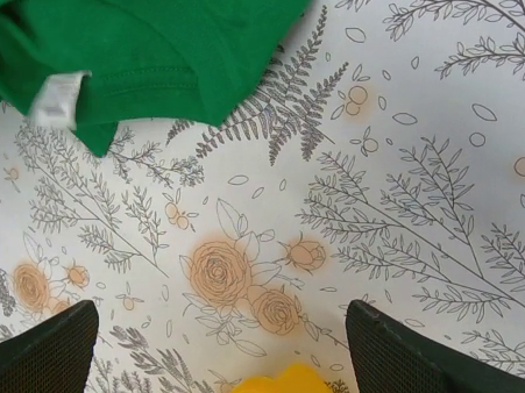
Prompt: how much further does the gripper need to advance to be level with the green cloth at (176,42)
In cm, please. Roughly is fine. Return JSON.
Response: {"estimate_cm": 15}

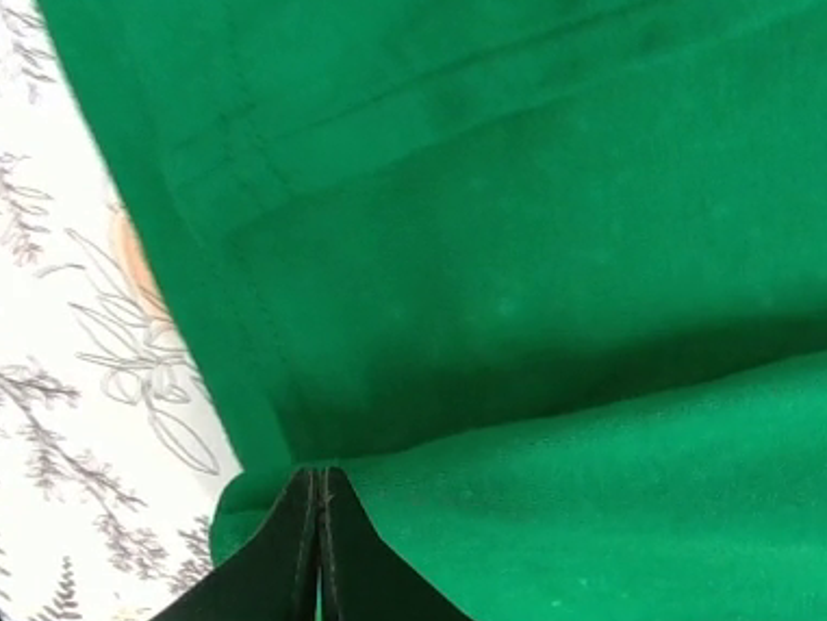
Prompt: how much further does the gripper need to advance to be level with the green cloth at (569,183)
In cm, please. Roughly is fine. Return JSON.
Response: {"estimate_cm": 4}

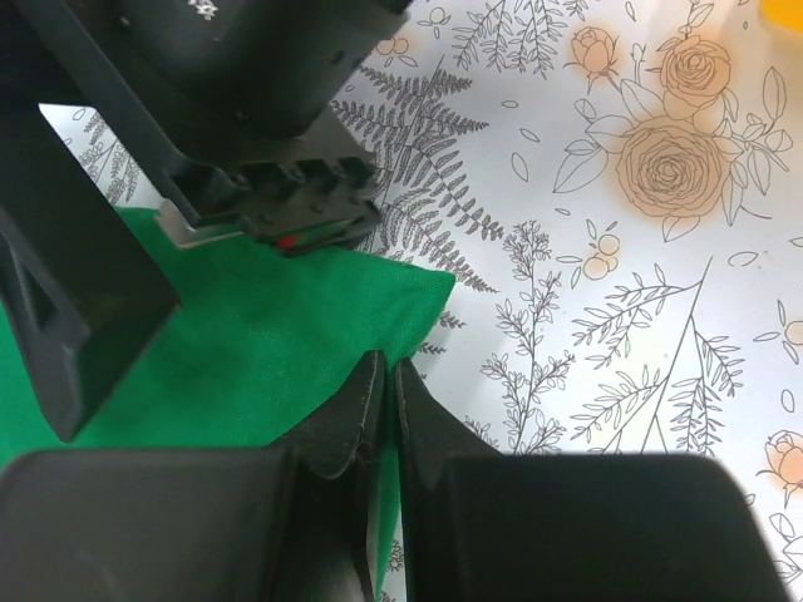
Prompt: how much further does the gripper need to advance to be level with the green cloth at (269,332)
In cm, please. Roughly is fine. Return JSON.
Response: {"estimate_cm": 3}

